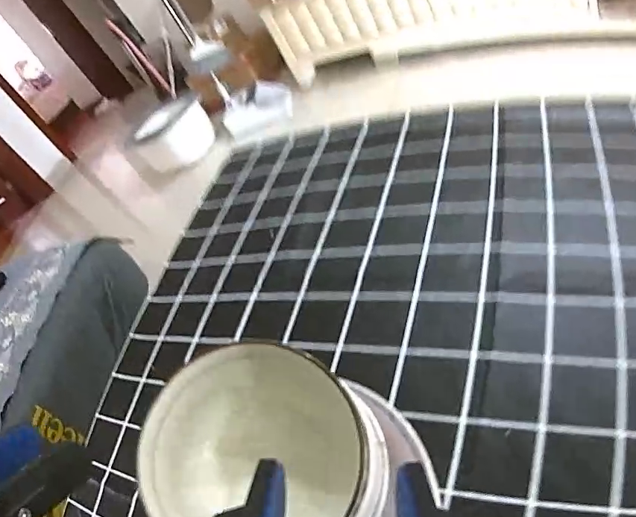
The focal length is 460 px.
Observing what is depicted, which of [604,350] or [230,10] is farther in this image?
[230,10]

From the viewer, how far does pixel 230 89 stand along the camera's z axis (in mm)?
1765

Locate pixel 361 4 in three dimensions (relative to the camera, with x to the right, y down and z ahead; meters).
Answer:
(0.138, -0.909, 1.428)

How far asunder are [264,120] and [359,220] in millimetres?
1337

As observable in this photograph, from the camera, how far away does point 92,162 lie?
8.293ft

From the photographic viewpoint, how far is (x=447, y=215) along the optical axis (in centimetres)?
39.2

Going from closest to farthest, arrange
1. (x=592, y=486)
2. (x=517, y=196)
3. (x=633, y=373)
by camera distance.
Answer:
(x=592, y=486) → (x=633, y=373) → (x=517, y=196)

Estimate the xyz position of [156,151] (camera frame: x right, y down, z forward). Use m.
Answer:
(-0.609, -0.429, 1.641)

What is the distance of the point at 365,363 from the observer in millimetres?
331

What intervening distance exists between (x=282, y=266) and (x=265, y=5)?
1.431m

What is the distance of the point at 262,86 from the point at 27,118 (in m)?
1.842

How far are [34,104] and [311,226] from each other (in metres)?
4.429

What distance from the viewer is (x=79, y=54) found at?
2984 millimetres

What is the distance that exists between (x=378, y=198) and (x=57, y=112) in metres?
4.387

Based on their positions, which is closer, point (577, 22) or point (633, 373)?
point (633, 373)

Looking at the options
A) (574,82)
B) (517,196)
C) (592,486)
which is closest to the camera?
(592,486)

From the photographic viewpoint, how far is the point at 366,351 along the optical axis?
33.8 cm

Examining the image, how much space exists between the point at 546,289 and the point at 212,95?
1727 mm

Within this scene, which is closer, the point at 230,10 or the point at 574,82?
the point at 574,82

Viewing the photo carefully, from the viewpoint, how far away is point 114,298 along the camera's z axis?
70.8 cm

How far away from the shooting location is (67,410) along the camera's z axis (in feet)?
1.950

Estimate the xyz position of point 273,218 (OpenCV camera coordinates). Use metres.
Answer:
(-0.048, -0.045, 0.496)

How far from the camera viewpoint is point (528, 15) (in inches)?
50.26
